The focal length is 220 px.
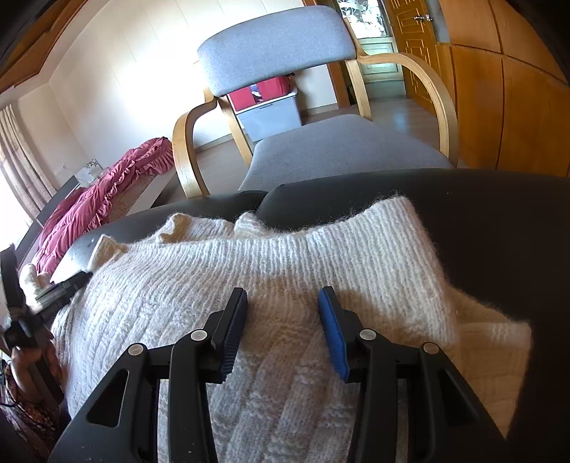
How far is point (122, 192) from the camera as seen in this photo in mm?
1103

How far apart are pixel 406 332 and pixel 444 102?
38.8 cm

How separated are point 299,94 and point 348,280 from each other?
2.15m

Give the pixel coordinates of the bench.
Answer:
[499, 232]

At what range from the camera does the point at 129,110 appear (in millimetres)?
1846

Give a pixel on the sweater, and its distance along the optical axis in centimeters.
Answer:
(285, 271), 13.5 centimeters

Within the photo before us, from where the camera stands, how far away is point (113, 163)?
2.38 metres

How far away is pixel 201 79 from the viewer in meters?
0.51

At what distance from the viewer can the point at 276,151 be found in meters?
0.52

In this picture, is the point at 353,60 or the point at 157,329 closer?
the point at 157,329

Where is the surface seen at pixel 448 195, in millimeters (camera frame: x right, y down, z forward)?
(152, -39, 154)

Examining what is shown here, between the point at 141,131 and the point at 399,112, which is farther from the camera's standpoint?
the point at 141,131

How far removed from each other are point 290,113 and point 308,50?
1.27m

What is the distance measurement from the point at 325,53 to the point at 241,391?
708 millimetres

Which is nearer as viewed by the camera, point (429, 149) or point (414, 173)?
point (414, 173)

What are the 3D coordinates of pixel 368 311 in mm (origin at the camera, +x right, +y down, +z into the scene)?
(45, 38, 102)

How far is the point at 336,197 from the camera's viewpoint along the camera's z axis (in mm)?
205

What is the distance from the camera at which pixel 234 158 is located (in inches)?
68.03

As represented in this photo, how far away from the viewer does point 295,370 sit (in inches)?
3.53
